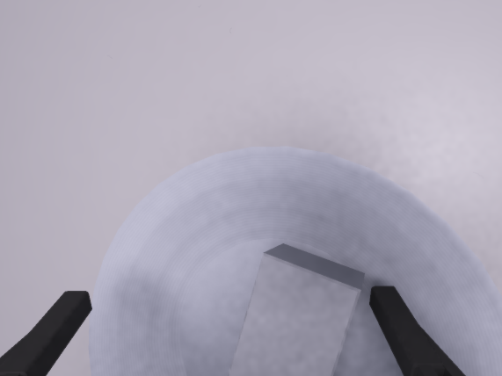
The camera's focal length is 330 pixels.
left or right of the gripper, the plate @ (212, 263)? left
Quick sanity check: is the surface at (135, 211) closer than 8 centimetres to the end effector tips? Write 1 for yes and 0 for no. 1
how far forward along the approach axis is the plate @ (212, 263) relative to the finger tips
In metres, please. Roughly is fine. 0.04 metres
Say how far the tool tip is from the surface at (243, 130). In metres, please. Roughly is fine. 0.08 metres
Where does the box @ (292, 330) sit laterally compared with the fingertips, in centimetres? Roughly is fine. right 2 centimetres
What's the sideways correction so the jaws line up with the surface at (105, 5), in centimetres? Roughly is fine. left 7 centimetres
